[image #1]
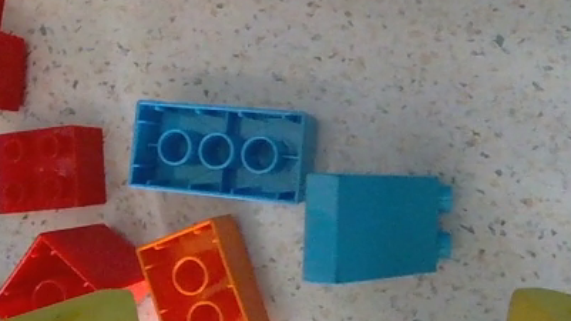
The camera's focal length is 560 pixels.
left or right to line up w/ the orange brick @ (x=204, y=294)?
left
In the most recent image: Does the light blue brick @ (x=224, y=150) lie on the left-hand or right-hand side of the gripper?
left
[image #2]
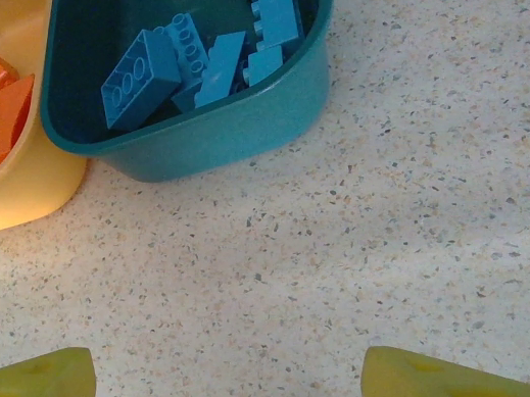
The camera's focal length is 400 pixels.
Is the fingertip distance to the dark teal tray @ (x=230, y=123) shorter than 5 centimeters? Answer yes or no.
no
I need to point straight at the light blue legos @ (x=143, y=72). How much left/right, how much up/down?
left by 4.7 centimeters, up by 4.6 centimeters
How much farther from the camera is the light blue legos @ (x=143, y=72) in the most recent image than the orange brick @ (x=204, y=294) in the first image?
3.1 centimeters
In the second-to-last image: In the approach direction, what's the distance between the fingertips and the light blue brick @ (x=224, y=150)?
10.9 centimeters
